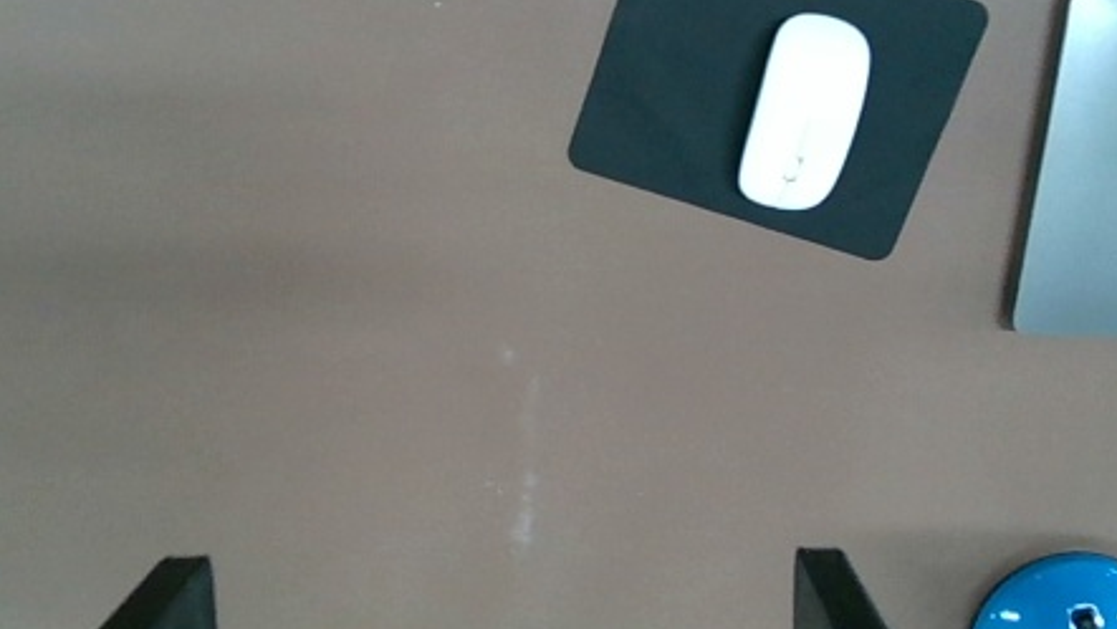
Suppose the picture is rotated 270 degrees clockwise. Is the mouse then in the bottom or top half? top
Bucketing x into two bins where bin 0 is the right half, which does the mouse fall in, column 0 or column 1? column 0
